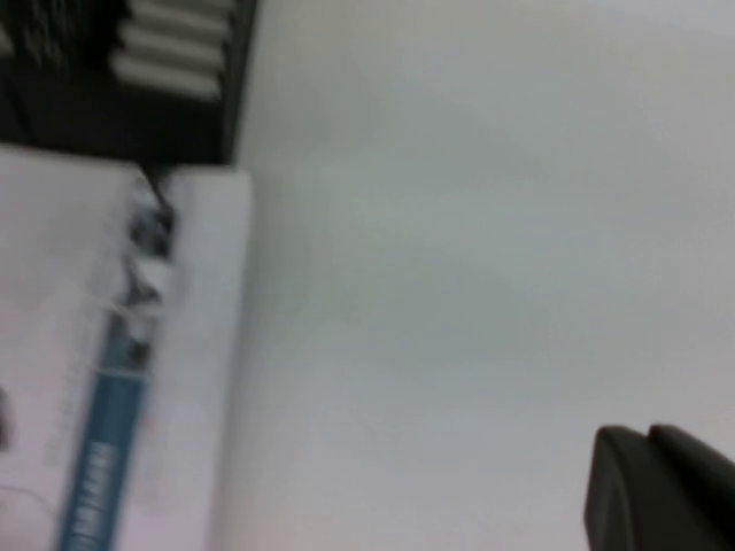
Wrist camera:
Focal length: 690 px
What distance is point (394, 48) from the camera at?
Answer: Approx. 467mm.
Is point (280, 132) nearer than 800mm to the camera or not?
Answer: Yes.
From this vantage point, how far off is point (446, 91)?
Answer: Approx. 461mm.
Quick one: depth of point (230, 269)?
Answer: Approx. 301mm.
